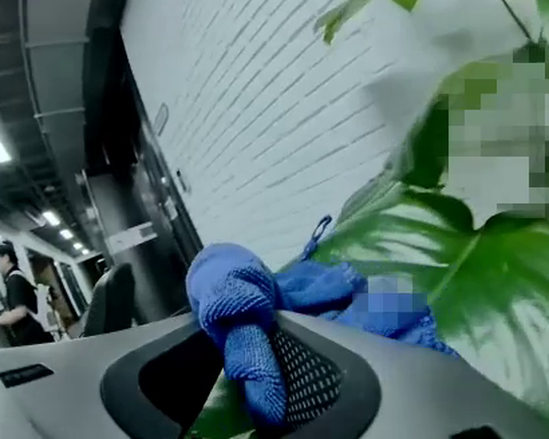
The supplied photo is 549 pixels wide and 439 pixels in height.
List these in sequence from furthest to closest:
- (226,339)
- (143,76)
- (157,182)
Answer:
(157,182) → (143,76) → (226,339)

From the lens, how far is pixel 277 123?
2.331ft

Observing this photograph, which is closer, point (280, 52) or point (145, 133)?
point (280, 52)

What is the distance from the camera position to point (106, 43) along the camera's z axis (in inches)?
50.42

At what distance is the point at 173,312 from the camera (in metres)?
2.701

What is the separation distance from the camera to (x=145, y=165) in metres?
2.115

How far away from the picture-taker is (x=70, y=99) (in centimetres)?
138.9

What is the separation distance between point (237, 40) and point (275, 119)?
15.31 inches

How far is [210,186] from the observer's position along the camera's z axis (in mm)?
1104

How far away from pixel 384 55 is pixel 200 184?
1083 mm

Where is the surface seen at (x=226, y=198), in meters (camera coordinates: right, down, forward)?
(-0.252, -0.110, 1.054)

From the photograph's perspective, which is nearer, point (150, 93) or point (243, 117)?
point (243, 117)

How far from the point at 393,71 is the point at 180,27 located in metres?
1.125

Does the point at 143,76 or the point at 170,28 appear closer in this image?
the point at 170,28

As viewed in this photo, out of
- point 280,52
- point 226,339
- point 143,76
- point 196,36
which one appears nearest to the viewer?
point 226,339

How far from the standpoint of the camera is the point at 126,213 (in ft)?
8.268

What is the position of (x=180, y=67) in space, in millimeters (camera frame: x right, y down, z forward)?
(-515, -869, 899)

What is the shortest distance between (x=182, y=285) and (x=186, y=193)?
2141 millimetres

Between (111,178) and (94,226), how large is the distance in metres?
0.783

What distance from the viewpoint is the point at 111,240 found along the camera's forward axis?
231.2 cm

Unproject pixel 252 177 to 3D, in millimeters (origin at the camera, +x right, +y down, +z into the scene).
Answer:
(-97, -188, 886)

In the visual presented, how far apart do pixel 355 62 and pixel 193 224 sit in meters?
1.340

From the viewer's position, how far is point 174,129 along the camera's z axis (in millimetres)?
1132
